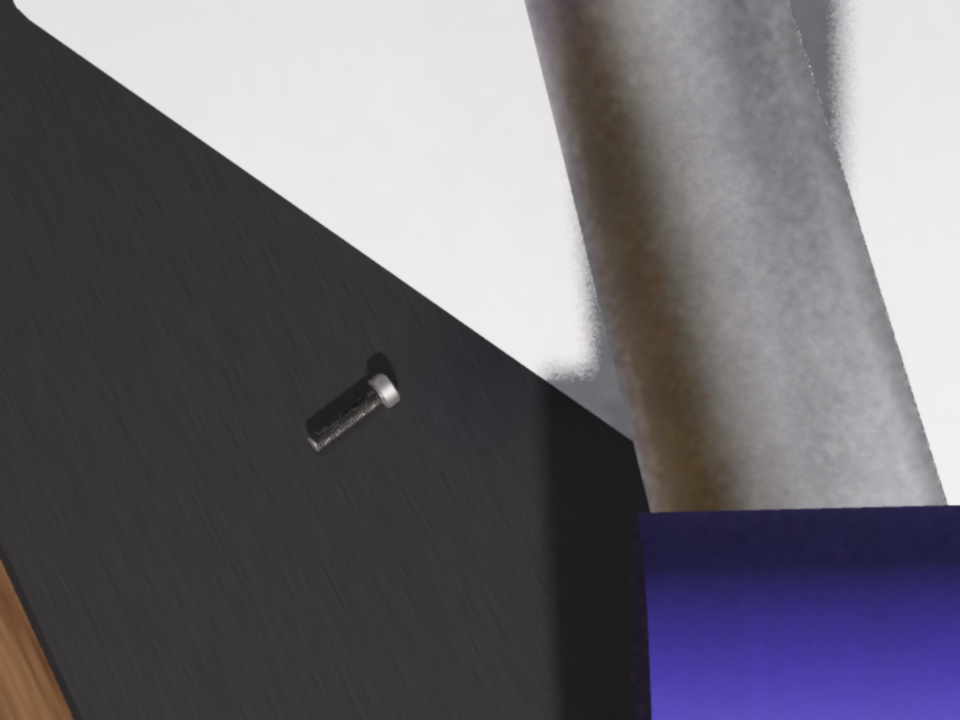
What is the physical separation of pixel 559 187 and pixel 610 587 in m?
0.117

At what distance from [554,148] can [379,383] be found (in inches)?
3.45

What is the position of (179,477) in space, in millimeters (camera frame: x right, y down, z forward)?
(-83, 32, 1121)

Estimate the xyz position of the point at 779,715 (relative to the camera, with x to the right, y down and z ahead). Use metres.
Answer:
(0.055, 0.065, 0.745)

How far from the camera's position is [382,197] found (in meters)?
1.145

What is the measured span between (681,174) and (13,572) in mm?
331

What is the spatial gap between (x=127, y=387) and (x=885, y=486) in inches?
15.17

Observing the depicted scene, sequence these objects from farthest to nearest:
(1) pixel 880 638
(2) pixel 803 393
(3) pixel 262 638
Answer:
(3) pixel 262 638
(2) pixel 803 393
(1) pixel 880 638

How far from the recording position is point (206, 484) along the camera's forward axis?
112.0 centimetres

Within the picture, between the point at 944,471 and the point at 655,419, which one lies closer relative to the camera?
the point at 655,419

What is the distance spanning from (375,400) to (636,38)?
10.48 inches

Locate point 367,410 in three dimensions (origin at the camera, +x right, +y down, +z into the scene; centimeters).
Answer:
(-3.1, 1.4, 112.1)

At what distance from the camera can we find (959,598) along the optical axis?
0.753m

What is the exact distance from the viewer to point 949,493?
112.1cm

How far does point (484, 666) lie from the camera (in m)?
1.106

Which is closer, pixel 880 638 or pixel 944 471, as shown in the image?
pixel 880 638

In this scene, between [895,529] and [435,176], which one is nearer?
[895,529]

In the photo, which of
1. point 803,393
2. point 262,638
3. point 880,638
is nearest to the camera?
point 880,638

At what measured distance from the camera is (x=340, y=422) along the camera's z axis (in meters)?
1.119

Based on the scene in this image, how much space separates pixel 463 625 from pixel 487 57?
16.6 centimetres

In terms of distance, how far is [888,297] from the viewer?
44.77 inches

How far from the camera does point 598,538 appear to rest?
43.95 inches

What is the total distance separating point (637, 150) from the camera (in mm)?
856
